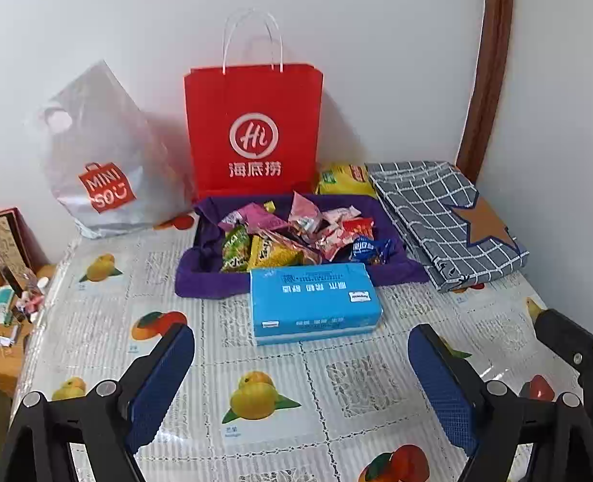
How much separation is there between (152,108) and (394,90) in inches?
21.01

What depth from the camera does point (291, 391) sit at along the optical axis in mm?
309

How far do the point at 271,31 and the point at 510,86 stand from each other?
0.58 meters

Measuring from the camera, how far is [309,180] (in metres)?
0.56

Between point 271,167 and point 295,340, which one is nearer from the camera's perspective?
point 295,340

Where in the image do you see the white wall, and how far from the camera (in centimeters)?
(355, 8), 46.5 centimeters

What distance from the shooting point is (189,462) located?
0.23m

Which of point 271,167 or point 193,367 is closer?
point 193,367

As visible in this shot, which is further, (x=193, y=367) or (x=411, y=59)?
(x=411, y=59)

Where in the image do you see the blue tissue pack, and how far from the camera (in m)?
(314, 302), 0.341 m

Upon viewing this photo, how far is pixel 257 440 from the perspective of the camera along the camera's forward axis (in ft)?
0.85

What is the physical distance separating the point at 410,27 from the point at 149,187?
641mm

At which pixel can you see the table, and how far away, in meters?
(268,374), 0.324 meters

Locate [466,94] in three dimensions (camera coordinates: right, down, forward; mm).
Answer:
(446, -390, 621)

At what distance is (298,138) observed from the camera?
0.50 m

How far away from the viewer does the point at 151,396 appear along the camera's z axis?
7.4 centimetres

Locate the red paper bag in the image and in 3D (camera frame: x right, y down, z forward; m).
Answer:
[254,128], at (-0.073, -0.193, 0.481)

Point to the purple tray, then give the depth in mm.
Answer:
(205, 283), 395 mm

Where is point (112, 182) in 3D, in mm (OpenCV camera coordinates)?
(-320, -102, 437)

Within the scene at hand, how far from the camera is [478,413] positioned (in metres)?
0.06

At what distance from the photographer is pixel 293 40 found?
495mm

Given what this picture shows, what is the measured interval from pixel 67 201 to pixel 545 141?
1.00m
